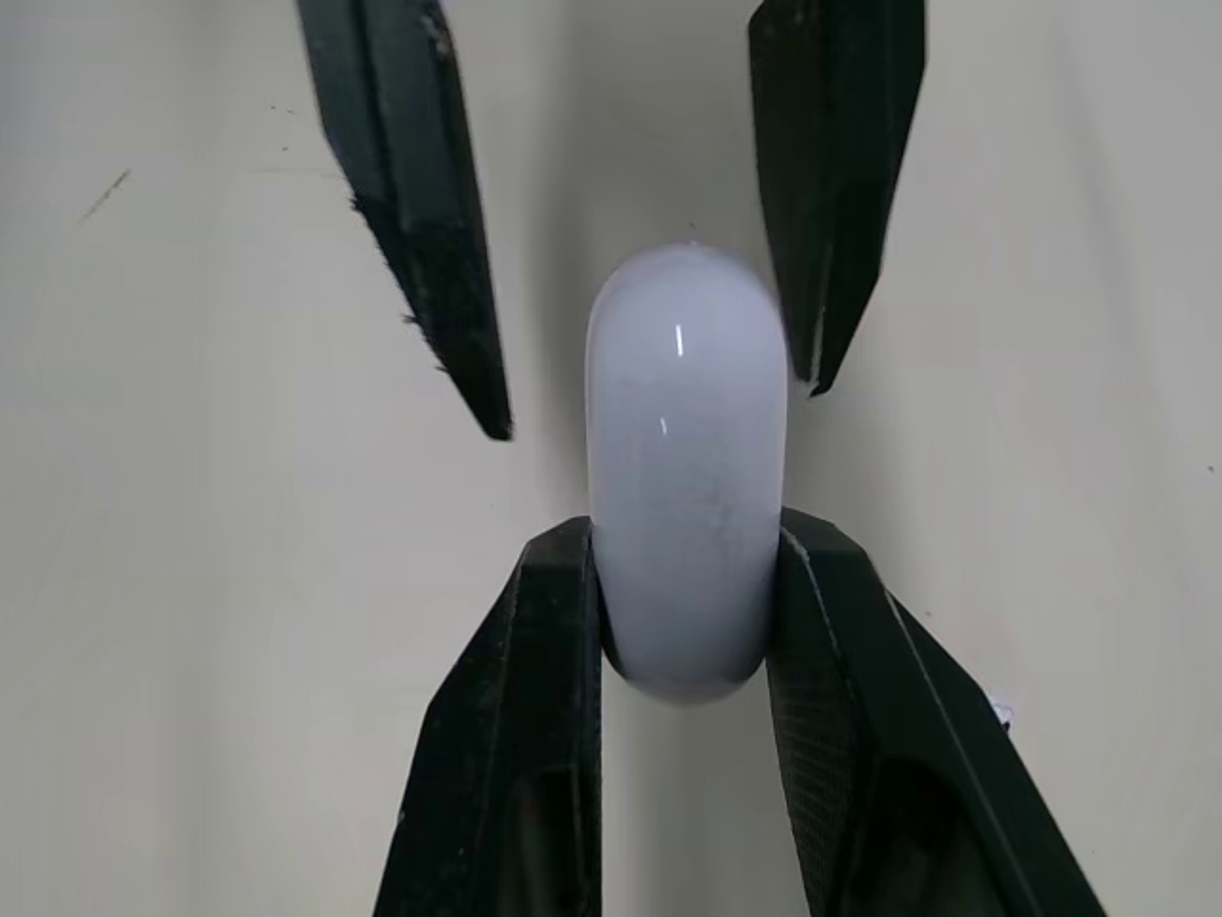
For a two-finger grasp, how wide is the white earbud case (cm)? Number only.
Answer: 2.0
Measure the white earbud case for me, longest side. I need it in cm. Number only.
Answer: 5.0
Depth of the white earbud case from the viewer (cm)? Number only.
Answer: 7.3
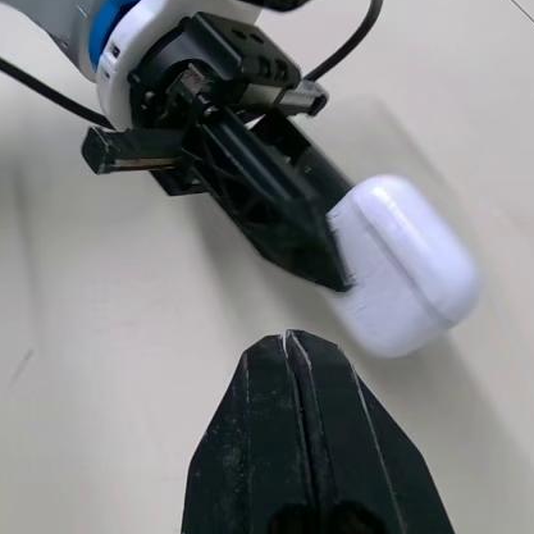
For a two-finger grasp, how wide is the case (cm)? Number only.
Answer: 3.9
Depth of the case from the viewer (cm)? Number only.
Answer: 13.7
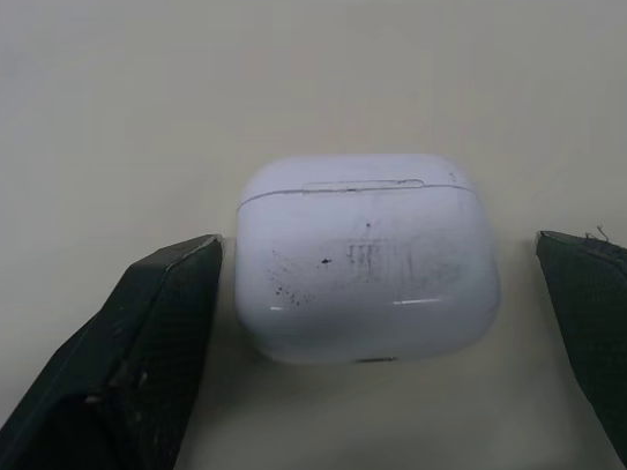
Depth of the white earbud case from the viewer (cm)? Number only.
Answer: 8.1
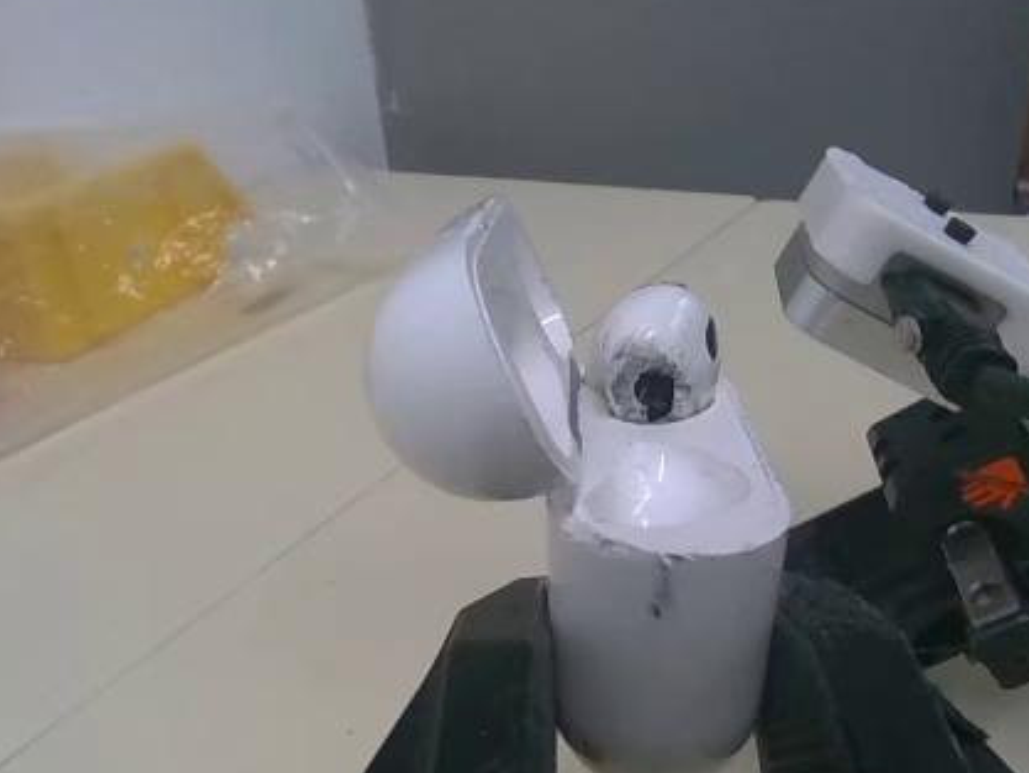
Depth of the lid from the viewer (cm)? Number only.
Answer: 7.2
